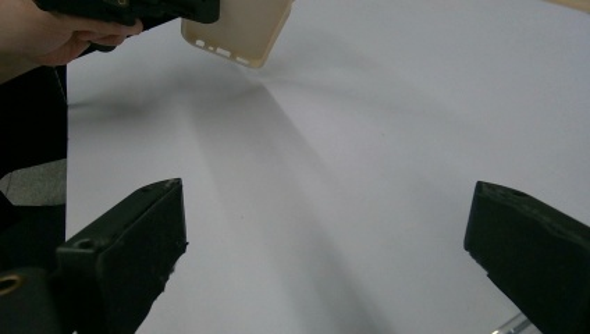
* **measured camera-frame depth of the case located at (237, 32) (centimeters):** 26.5
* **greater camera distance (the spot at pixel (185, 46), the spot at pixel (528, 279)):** spot at pixel (185, 46)
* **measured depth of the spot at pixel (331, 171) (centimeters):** 22.5
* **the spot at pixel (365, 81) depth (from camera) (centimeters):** 28.0
